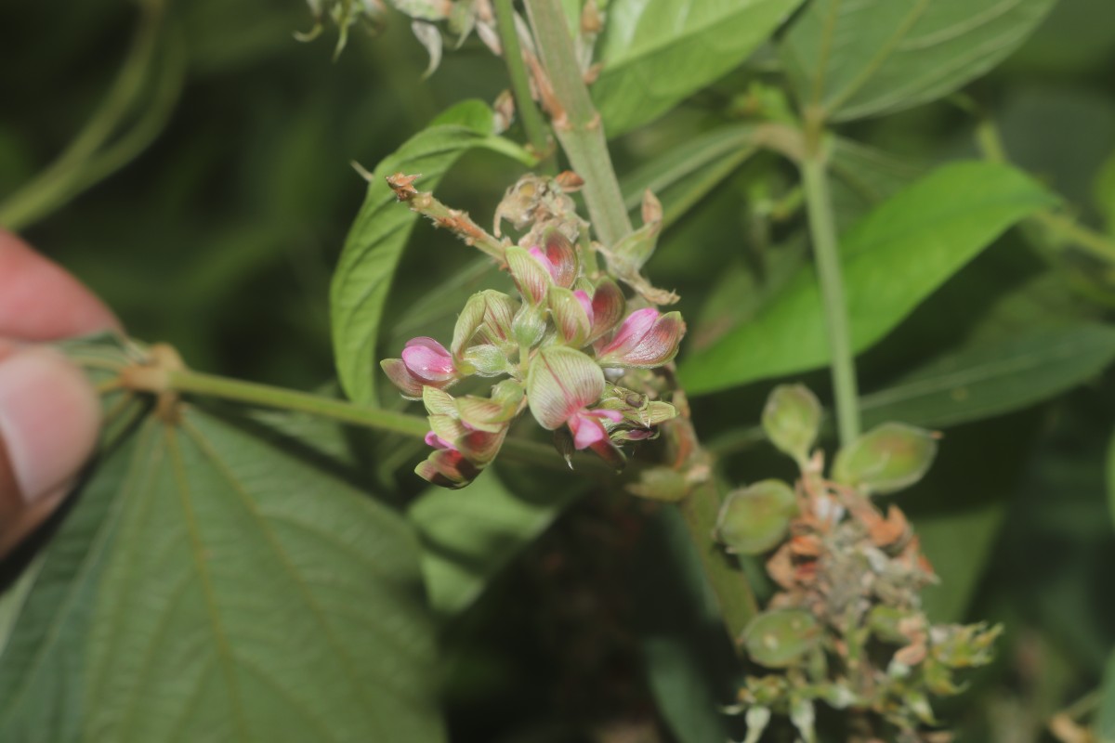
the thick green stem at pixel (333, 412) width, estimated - 0.003 meters
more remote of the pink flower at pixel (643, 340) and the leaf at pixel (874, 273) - the leaf
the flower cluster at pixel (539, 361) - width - 0.029 meters
